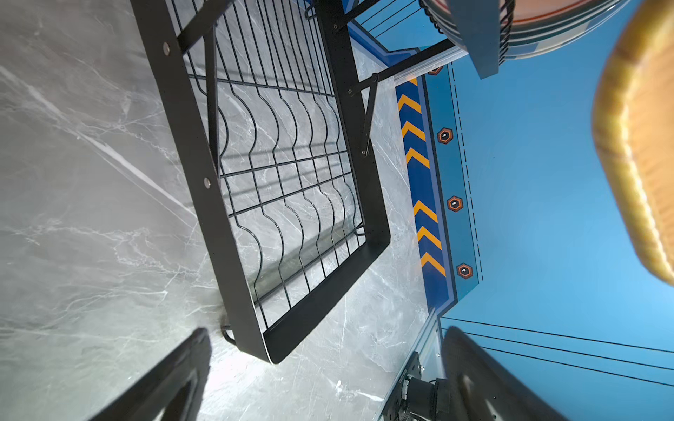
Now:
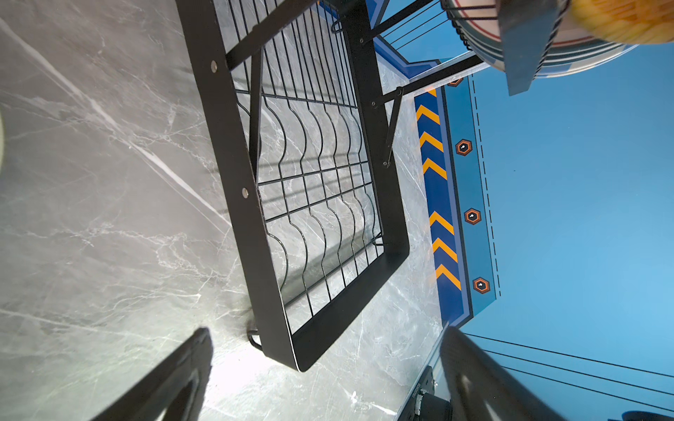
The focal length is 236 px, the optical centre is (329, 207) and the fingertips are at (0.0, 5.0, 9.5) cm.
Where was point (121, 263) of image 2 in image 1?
[73, 262]
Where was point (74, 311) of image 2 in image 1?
[19, 315]
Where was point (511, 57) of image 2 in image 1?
[466, 31]
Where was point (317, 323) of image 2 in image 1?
[295, 315]
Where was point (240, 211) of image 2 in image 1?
[204, 202]
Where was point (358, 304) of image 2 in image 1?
[337, 294]
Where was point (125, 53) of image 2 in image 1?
[68, 36]
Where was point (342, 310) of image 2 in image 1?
[322, 301]
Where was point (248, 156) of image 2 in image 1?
[206, 144]
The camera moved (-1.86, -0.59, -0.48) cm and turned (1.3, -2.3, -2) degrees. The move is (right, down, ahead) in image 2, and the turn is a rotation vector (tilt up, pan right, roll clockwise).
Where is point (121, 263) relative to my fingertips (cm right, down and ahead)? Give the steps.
Match in image 1: (73, 262)
Lens distortion: small
Without the rotation = (73, 262) rotated by (-1.3, 2.3, 2) degrees = (90, 257)
Parallax in x = 90 - 121 = -31 px
Pixels from centre = 90 - 329 = -239 px
Depth = (focal length · move right - pixels from centre · move ahead) / parallax = (236 · (-1.86) - (-239) · (-0.48)) / (-31) = (-438.96 - 114.72) / (-31) = -553.68 / (-31) = 17.9 cm
Right of the camera = (x - centre x) · depth / focal length = (121 - 329) · 17.9 / 236 = -15.8 cm
Down from the camera = (y - centre y) · depth / focal length = (263 - 207) · 17.9 / 236 = 4.2 cm
From the fingertips = (right, down, depth) - fingertips = (-15.8, 4.2, 17.9) - (0.0, 5.0, 9.5) = (-15.8, -0.8, 8.4) cm
Between the fingers? no
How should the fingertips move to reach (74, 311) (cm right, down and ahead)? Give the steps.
Match in image 1: (19, 315)
Lens distortion: small
Without the rotation = (19, 315) rotated by (-1.3, 2.3, 2) degrees = (37, 306)
Parallax in x = 37 - 74 = -37 px
Pixels from centre = 37 - 329 = -292 px
Depth = (focal length · move right - pixels from centre · move ahead) / parallax = (236 · (-1.86) - (-292) · (-0.48)) / (-37) = (-438.96 - 140.16) / (-37) = -579.12 / (-37) = 15.7 cm
Right of the camera ≈ -17.0 cm
Down from the camera ≈ 6.5 cm
From the fingertips = (right, down, depth) - fingertips = (-17.0, 6.5, 15.7) - (0.0, 5.0, 9.5) = (-17.0, 1.5, 6.2) cm
Between the fingers? no
